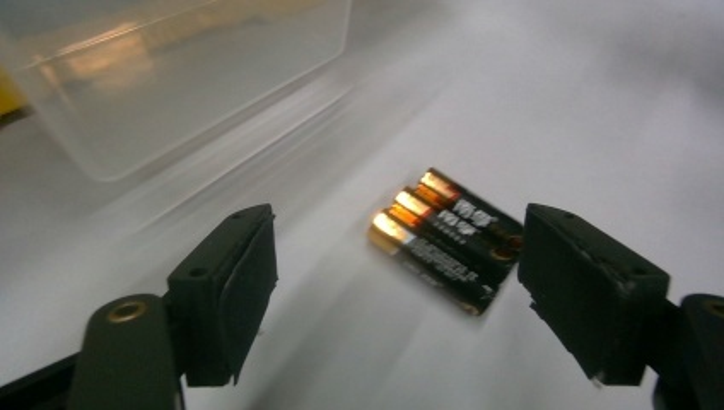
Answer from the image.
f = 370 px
Is the surface at x=700, y=318 farther from the camera than the surface at x=417, y=373?
A: No B: Yes
-> A
In this picture, how far from the camera is the surface at x=530, y=108?
A: 120 mm B: 612 mm C: 356 mm D: 207 mm
-> D
Estimate the distance between the camera and the surface at x=584, y=130.
A: 95 mm B: 934 mm C: 435 mm D: 203 mm
-> D
